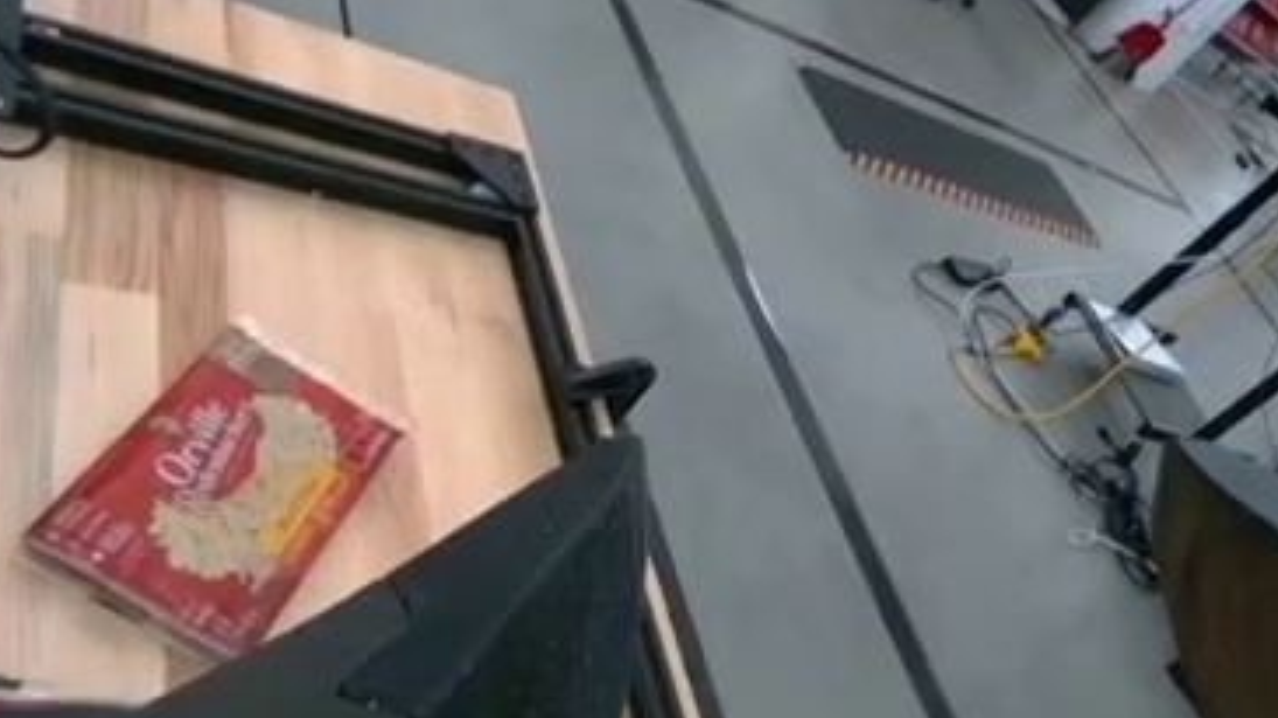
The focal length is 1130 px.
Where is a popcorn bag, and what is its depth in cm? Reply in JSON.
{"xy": [194, 523], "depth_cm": 51.0}
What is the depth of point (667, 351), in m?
2.319
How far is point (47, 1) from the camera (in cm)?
66.2
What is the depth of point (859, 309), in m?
2.943
